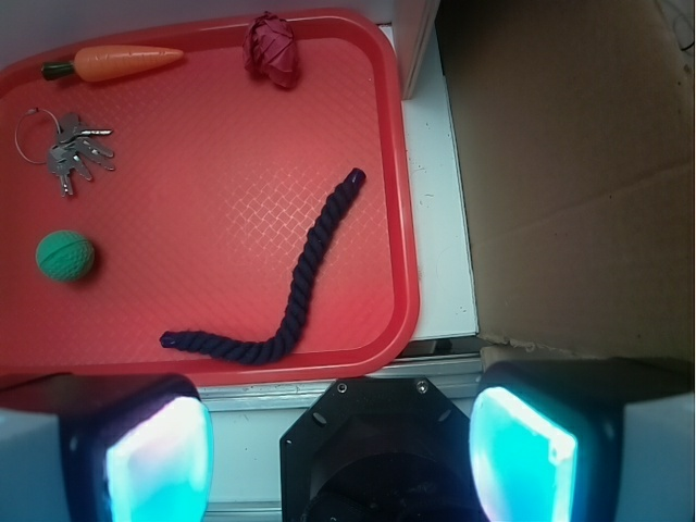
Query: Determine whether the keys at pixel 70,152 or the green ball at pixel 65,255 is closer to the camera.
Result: It's the green ball.
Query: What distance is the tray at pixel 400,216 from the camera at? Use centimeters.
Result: Looks like 28.1 cm.
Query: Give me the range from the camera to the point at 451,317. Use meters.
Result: Looks like 0.286 m.
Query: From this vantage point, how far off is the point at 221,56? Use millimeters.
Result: Depth: 311 mm.
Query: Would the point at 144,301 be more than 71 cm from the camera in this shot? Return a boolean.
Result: False
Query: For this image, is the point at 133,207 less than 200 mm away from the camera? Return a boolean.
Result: False
